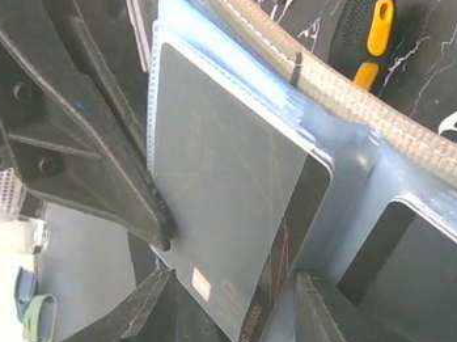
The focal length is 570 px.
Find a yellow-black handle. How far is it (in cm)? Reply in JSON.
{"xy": [365, 22], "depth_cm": 28.5}
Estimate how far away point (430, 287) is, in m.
0.12
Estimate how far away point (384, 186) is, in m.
0.12
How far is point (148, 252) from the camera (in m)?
0.57
